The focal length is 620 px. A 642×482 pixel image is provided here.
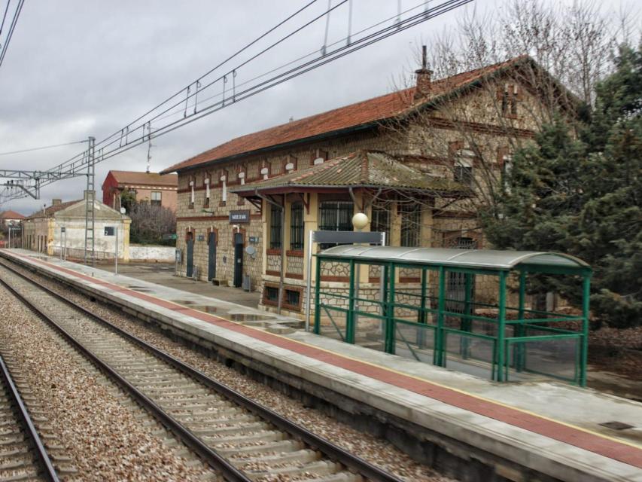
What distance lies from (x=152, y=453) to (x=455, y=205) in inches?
573

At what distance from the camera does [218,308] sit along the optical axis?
18.6 meters

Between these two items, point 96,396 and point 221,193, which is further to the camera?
point 221,193

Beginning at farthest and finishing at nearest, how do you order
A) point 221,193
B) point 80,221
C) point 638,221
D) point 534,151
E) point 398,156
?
1. point 80,221
2. point 221,193
3. point 398,156
4. point 534,151
5. point 638,221

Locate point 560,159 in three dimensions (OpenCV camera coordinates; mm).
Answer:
(5152, -1758, 13294)

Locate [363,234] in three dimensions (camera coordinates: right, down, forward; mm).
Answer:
(958, -146, 14038)

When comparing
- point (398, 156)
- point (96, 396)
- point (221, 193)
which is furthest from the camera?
point (221, 193)

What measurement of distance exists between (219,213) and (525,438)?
2552cm

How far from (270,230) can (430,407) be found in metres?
13.4

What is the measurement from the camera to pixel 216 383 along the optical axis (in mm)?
10212

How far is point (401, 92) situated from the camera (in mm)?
20701

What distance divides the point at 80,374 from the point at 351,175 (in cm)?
941

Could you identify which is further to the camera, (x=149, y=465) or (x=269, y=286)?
(x=269, y=286)

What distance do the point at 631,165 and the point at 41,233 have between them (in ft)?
195

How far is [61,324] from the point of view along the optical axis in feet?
55.7

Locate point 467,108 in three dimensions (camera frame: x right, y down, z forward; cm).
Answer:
(453, -410, 1915)

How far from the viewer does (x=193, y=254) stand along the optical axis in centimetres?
3350

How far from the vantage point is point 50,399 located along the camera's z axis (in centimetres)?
934

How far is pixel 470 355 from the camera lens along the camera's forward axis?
10030 mm

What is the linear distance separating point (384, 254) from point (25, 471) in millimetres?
7322

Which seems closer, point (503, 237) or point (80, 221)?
point (503, 237)

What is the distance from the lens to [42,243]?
60.7 meters

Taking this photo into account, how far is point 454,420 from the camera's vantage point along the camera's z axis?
6.92m
